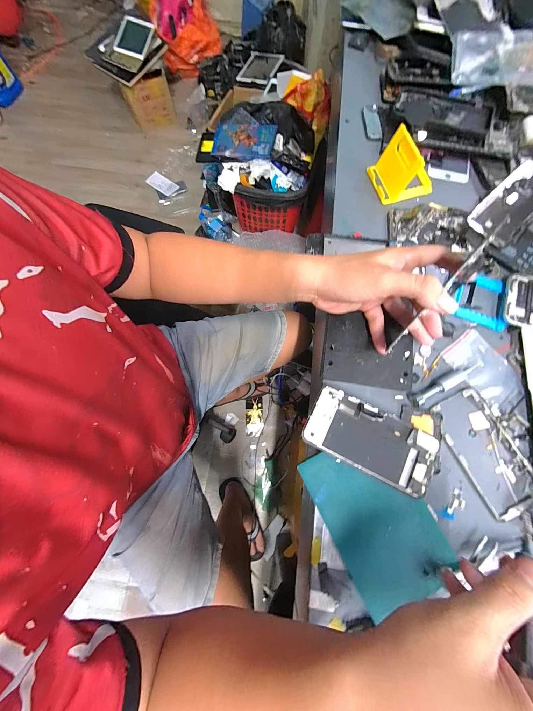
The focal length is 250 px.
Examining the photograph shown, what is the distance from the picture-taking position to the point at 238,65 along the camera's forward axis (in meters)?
1.273

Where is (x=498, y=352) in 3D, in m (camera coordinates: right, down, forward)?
(0.301, -0.004, 0.326)

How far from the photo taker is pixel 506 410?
0.310 metres

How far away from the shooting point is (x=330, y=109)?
2.575 feet

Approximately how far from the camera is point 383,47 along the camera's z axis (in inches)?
17.28

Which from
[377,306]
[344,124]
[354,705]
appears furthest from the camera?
[344,124]

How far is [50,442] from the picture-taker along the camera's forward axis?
20.1 cm

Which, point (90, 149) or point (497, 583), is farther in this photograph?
point (90, 149)

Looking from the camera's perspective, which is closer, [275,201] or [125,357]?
[125,357]

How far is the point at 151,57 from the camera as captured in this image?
1.179 meters

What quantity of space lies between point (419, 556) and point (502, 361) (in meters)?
0.254

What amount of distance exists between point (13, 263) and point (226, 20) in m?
2.259

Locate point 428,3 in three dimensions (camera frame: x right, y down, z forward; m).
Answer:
(0.271, -0.587, 0.420)

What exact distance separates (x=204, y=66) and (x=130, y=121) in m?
0.503

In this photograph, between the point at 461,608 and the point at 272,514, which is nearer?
the point at 461,608

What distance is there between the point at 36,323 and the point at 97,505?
0.181 meters

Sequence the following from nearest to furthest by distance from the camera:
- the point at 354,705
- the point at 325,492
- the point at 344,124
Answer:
the point at 354,705
the point at 325,492
the point at 344,124

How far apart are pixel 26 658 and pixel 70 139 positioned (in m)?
1.978

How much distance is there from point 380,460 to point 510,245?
1.130 feet

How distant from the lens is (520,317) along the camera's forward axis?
32.6 cm

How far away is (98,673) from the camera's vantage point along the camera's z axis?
21.2cm

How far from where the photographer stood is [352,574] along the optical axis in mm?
269

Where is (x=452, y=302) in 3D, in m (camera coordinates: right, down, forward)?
(0.166, -0.047, 0.225)
